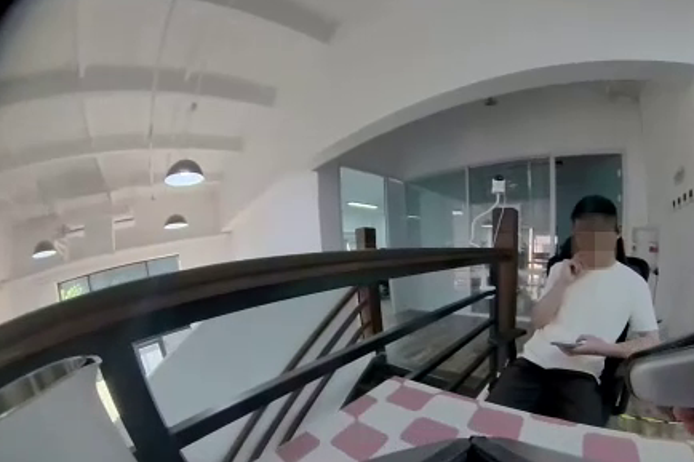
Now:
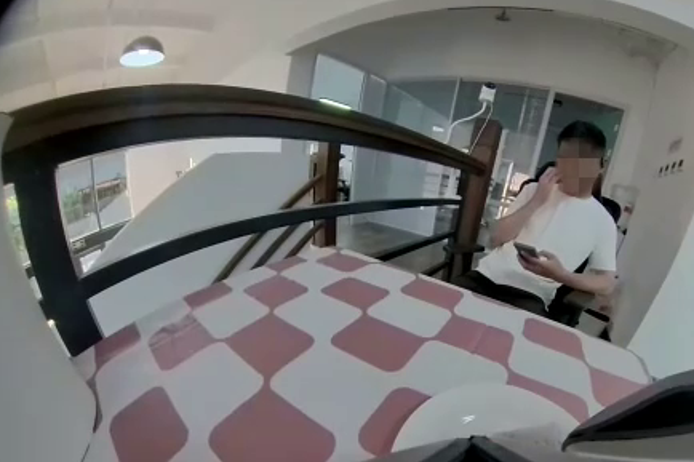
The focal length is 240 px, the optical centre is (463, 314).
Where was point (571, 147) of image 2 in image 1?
[585, 223]
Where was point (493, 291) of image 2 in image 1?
[544, 382]
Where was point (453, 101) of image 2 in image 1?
[466, 188]
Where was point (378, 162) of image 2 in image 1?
hidden
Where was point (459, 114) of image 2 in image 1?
[474, 197]
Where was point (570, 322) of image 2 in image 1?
[624, 396]
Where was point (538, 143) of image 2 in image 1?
[551, 203]
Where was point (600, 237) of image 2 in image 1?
[634, 301]
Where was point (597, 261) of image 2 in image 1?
[637, 324]
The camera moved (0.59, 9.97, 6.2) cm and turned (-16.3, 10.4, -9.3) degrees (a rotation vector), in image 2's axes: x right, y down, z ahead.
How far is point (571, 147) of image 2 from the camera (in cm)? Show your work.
In image 1: (585, 223)
Lens distortion: too large to triangulate
Depth ≈ 72.8 cm
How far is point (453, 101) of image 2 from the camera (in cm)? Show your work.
In image 1: (466, 188)
Lens distortion: too large to triangulate
Depth ≈ 275.8 cm
